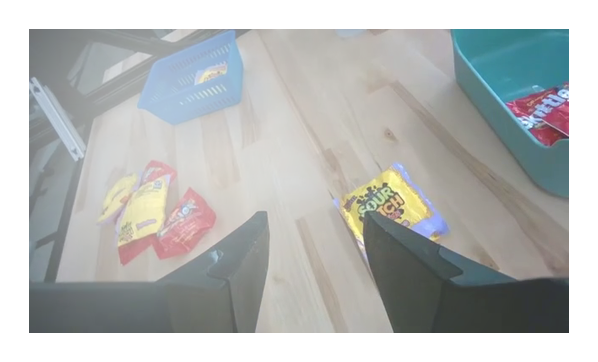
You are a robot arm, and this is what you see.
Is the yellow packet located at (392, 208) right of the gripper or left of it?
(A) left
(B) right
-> B
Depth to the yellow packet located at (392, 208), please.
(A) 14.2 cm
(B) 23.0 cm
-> B
